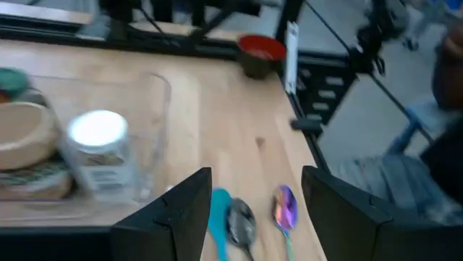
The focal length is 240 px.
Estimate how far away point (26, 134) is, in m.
0.198
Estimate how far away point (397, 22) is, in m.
0.522
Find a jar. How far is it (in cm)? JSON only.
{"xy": [102, 155], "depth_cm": 21.2}
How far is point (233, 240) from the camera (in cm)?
27.0
